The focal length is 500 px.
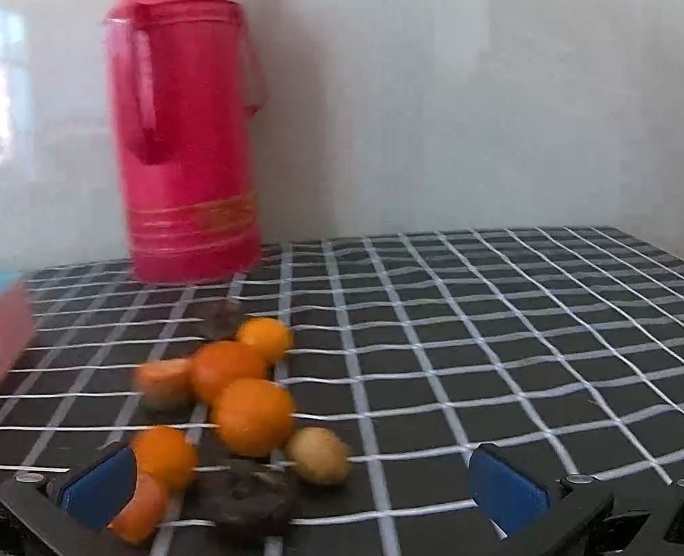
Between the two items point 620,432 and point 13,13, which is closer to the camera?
point 620,432

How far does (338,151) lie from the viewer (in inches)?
23.80

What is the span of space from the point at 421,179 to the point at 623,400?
419 mm

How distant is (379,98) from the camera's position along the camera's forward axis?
1.940 feet

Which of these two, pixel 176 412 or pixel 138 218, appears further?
pixel 138 218

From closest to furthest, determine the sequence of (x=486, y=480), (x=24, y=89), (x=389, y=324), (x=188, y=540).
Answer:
(x=486, y=480) → (x=188, y=540) → (x=389, y=324) → (x=24, y=89)

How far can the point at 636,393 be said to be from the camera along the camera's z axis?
26.3cm

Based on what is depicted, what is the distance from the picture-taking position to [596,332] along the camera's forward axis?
0.344m

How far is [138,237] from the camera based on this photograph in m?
0.481

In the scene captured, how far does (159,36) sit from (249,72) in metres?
0.122

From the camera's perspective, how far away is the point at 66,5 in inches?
20.08

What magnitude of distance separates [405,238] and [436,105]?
17.3 centimetres

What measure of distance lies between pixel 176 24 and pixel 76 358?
0.305 metres

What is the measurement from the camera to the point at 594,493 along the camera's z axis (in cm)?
7.8

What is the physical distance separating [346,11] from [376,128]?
152 millimetres

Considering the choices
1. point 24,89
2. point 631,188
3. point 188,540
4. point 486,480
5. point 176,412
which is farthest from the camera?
point 631,188

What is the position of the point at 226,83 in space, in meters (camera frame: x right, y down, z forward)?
(-0.107, -0.190, 0.458)

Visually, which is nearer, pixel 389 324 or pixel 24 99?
pixel 389 324

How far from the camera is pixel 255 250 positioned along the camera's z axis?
1.722 feet

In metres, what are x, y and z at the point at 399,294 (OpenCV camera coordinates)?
(0.049, 0.014, 0.430)

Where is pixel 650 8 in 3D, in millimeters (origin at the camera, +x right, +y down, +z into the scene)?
(467, -413, 578)

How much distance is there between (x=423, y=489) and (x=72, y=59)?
61.9cm

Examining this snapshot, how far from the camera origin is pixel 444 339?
34.6 cm
